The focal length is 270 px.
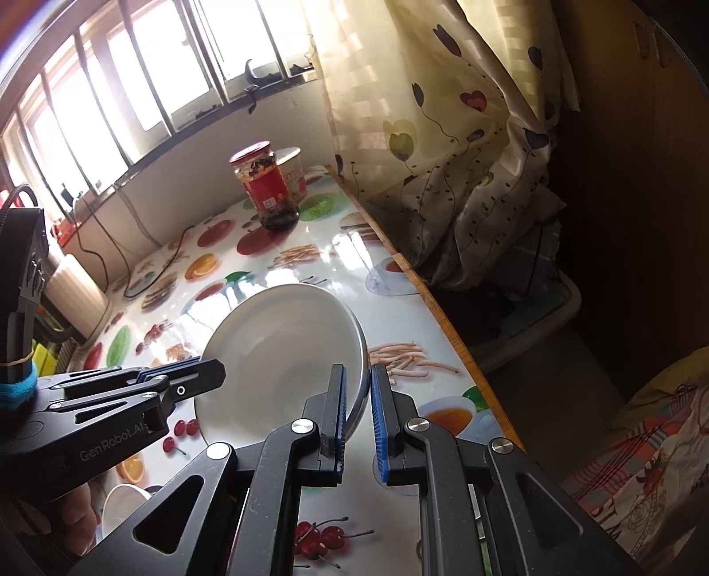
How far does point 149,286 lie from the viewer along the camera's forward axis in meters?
0.43

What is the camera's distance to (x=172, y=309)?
1.160 feet

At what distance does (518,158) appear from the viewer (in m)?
0.33

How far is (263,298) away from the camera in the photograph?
6.34 inches

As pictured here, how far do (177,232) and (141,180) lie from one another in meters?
0.17

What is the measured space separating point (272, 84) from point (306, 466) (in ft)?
2.10

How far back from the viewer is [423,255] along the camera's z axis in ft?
1.59

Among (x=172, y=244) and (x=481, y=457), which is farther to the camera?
(x=172, y=244)

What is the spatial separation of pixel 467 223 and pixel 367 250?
217 millimetres

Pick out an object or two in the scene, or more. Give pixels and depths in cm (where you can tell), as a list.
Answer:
- small white bowl [122, 505]
- white cup [294, 177]: 42.5 cm
- curtain [443, 145]: 38.4 cm

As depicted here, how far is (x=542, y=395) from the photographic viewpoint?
61.2cm

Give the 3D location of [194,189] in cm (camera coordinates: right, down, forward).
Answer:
(-37.3, -26.0, 51.8)

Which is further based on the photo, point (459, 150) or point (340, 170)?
point (340, 170)

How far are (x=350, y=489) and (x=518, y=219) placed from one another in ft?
1.50

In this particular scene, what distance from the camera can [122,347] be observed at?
0.34 meters

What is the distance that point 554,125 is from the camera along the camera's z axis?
45.7cm

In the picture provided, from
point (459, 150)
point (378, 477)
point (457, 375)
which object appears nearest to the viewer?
point (378, 477)

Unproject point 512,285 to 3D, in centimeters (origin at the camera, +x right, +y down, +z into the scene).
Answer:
(33.7, -3.4, 51.2)
